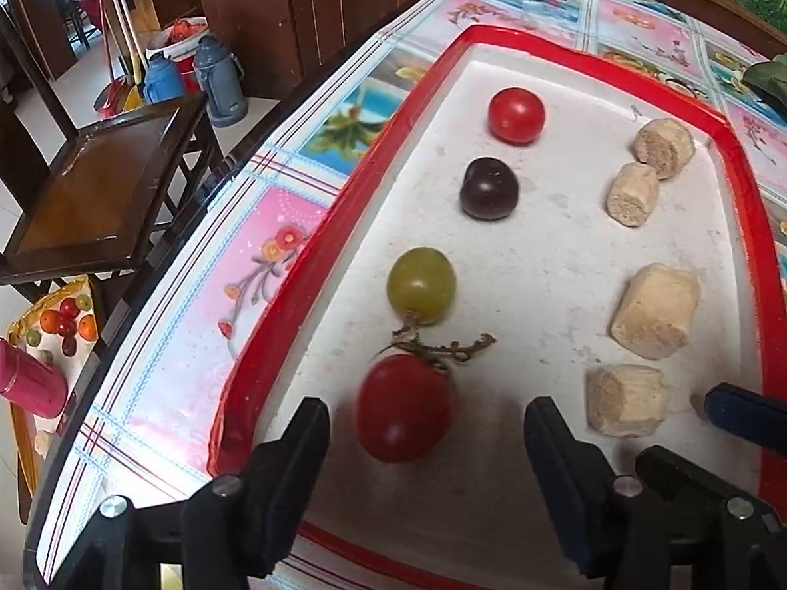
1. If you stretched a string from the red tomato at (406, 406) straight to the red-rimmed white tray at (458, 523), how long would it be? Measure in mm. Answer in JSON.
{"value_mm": 46}
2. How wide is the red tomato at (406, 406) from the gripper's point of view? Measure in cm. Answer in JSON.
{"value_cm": 2.9}
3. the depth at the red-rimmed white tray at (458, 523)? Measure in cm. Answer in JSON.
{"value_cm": 11.9}
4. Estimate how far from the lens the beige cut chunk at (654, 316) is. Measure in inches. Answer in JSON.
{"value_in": 5.2}
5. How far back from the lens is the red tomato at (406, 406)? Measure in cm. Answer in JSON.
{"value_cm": 11.4}
